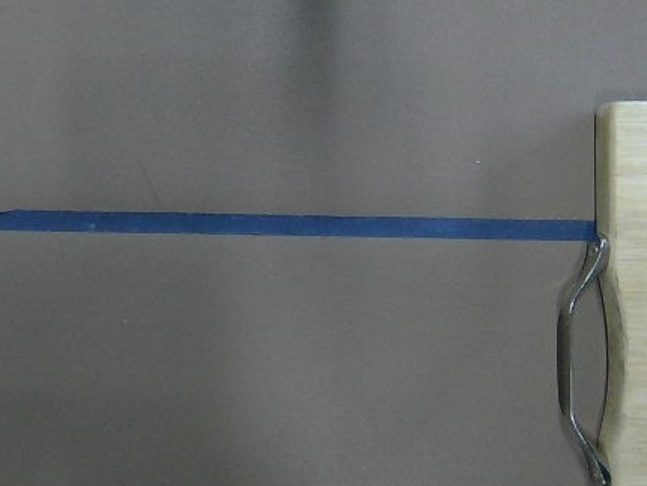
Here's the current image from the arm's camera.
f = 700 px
| measured depth of point <333, 91> | 33.1cm |
| point <403, 66> range from camera | 33.4cm |
| point <438, 348> camera distance | 33.6cm |
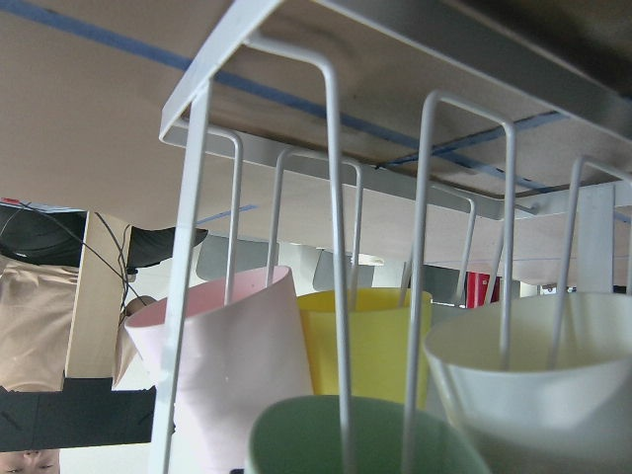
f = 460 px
| measured depth of point <236, 443> | 18.5cm |
| point <250, 74> range from camera | 16.6cm |
| point <460, 454> camera distance | 14.3cm |
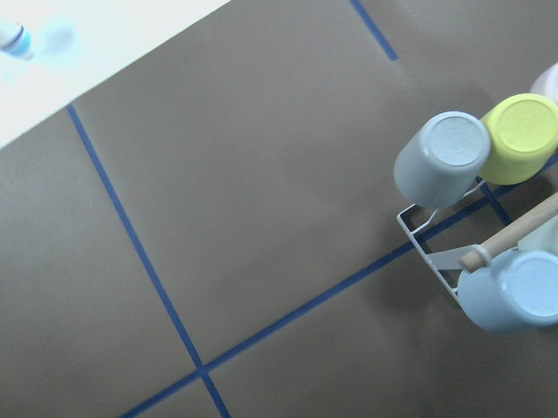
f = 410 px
| measured depth of point <518, 286> | 30.9cm |
| point <311, 235> range from camera | 49.8cm |
| point <326, 92> camera distance | 52.0cm |
